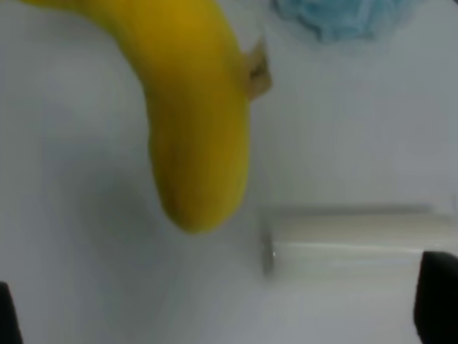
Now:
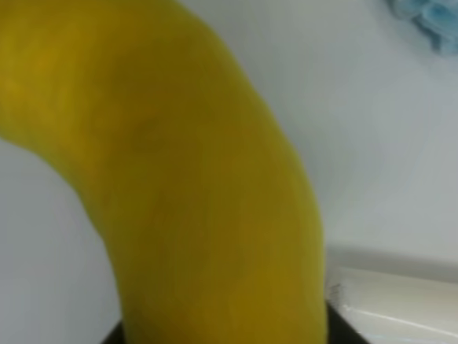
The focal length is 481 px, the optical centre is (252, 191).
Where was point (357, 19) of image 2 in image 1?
[252, 25]
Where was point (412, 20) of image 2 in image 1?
[297, 19]
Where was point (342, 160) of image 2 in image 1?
[260, 136]
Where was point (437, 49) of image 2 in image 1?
[320, 38]
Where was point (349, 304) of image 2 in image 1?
[278, 242]
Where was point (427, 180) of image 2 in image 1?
[330, 141]
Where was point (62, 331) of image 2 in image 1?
[50, 308]
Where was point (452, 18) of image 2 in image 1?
[322, 11]
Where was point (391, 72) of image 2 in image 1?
[287, 62]
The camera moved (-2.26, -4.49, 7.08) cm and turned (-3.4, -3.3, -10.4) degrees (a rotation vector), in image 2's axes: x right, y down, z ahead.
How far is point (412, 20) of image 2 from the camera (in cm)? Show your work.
In image 1: (297, 19)
Lens distortion: small
Corrected for the turn = (297, 19) rotated by (3.4, 3.3, 10.4) degrees = (360, -2)
Parallax in x = 360 - 412 = -52 px
Pixels from centre = 360 - 252 = 108 px
Depth = (focal length * move right - pixels from centre * move ahead) / parallax = (481 * (-2.26) - 108 * 7.08) / (-52) = (-1087.06 - 764.64) / (-52) = -1851.7 / (-52) = 35.6 cm
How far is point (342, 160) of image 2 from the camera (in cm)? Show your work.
In image 1: (260, 136)
Lens distortion: small
Corrected for the turn = (260, 136) rotated by (3.4, 3.3, 10.4) degrees = (300, 112)
Parallax in y = 112 - 160 = -48 px
Pixels from centre = 112 - 191 = -79 px
Depth = (focal length * move down - pixels from centre * move ahead) / parallax = (481 * (-4.49) - (-79) * 7.08) / (-48) = (-2159.69 - (-559.32)) / (-48) = -1600.37 / (-48) = 33.3 cm
